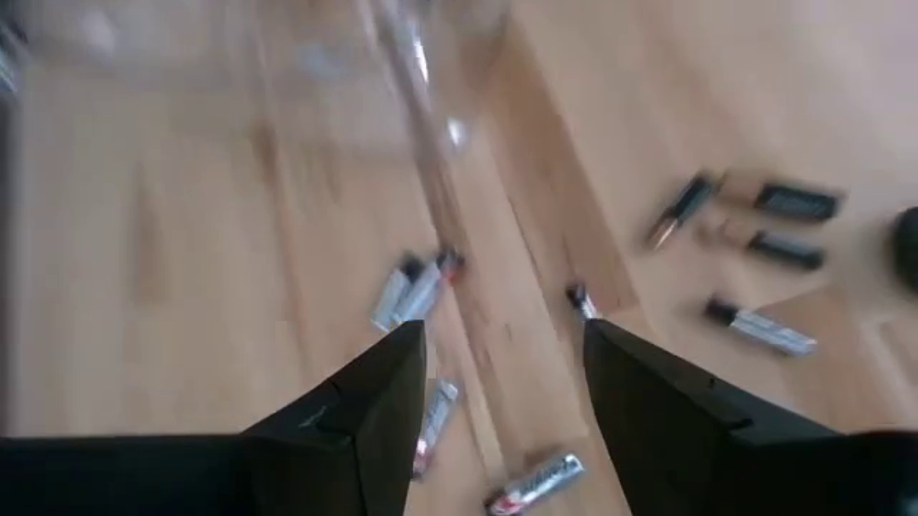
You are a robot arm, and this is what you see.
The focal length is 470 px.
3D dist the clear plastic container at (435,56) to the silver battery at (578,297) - 0.174 m
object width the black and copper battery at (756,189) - 0.017 m
